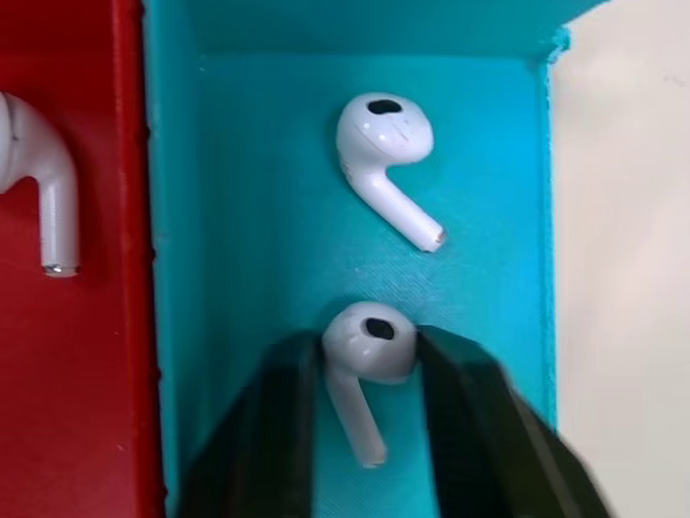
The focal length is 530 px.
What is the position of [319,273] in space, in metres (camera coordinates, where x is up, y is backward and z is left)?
(-0.003, -0.113, 0.006)

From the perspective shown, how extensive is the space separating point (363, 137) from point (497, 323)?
51 mm

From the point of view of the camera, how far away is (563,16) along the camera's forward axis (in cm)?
10.0

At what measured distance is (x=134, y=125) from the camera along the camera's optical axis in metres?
0.08

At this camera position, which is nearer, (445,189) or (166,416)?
(166,416)

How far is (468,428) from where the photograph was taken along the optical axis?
2.78 inches

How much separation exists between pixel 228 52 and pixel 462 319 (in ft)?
0.25

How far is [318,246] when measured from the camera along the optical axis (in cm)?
11.3

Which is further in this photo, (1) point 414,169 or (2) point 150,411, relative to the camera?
(1) point 414,169

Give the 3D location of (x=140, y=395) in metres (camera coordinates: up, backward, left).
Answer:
(-0.022, -0.082, 0.033)

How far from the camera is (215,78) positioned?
111mm

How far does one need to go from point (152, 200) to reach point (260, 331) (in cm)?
3.9

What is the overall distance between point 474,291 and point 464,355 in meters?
0.04

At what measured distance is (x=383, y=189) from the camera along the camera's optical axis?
11.0cm

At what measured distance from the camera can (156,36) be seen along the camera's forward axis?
8.3 centimetres

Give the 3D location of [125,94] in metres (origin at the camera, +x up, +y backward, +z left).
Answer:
(0.026, -0.082, 0.034)

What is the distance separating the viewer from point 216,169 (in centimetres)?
11.1

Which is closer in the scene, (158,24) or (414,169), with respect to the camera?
(158,24)

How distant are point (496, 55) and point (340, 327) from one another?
0.07 metres

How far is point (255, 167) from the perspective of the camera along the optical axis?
0.367 feet
